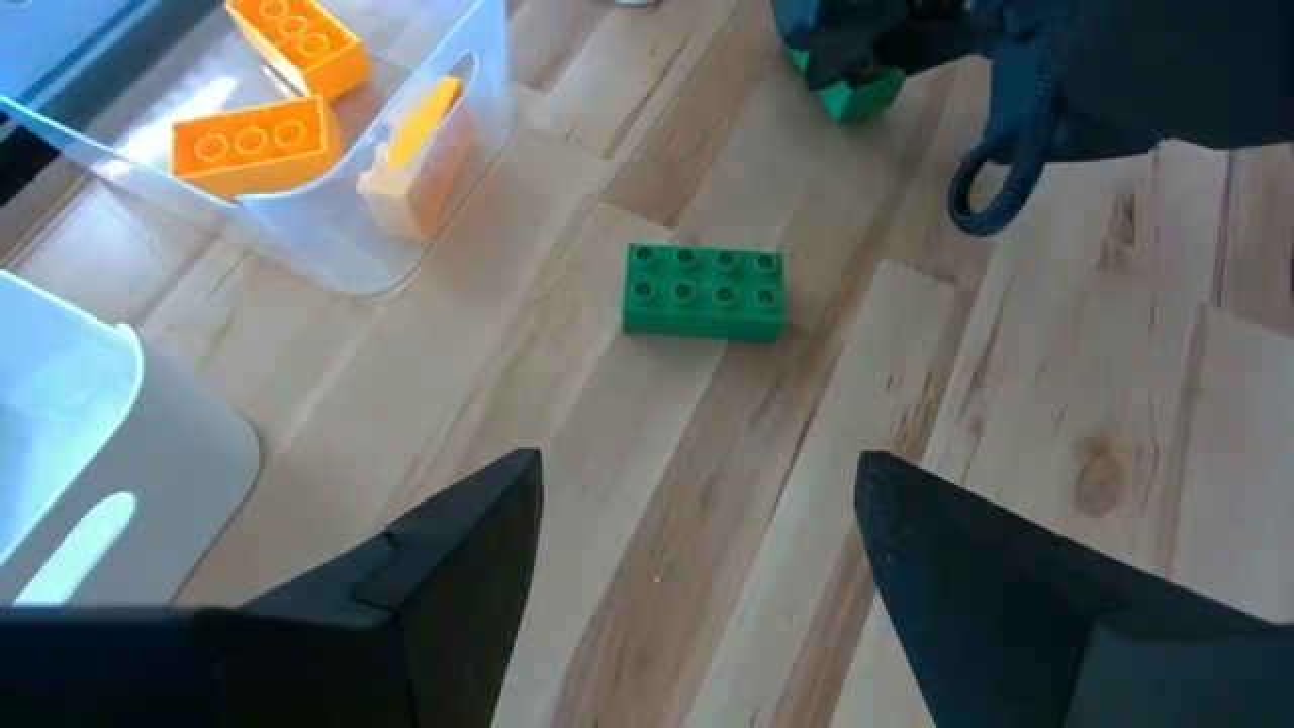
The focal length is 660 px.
**To turn away from the orange block at (294, 33), should the wrist camera pan left or right?**
right

**If the photo were cut vertically halfway between the green block at (702, 292) and the orange block at (294, 33), would the orange block at (294, 33) be on the right or left piece?**
left

